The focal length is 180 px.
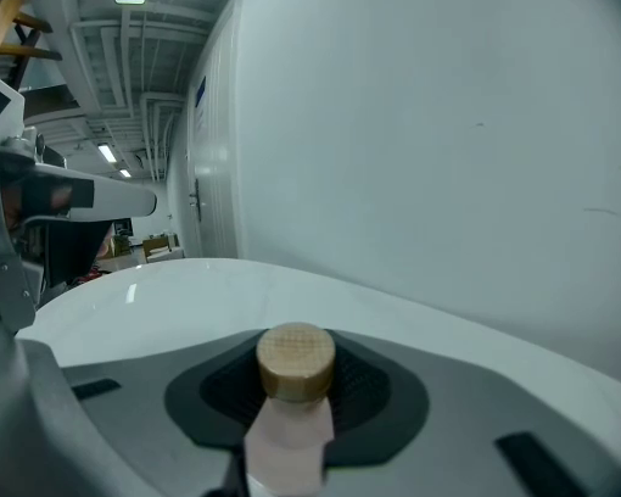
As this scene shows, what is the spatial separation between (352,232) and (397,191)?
103 millimetres

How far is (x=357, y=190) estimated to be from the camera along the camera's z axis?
0.975 ft

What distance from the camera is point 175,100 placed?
1075mm

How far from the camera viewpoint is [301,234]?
0.422 metres

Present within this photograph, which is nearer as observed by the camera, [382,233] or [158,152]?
[382,233]

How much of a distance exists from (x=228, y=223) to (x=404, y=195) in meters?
0.707

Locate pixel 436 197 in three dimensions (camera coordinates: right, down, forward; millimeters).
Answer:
(164, -64, 213)

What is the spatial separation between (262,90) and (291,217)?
0.385 metres

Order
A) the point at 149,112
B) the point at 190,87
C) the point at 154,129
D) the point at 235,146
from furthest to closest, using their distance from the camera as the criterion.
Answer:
the point at 154,129, the point at 149,112, the point at 190,87, the point at 235,146

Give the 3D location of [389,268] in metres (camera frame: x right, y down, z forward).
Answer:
(0.124, 0.032, 0.282)

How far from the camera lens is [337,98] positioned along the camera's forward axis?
0.908 ft

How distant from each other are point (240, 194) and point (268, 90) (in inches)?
13.76

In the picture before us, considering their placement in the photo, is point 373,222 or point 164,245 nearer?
point 373,222

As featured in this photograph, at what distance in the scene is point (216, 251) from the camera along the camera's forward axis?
3.257 feet

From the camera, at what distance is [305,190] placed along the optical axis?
386 millimetres

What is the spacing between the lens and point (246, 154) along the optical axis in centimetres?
54.1

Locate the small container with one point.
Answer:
(287, 436)

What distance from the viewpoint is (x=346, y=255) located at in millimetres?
339
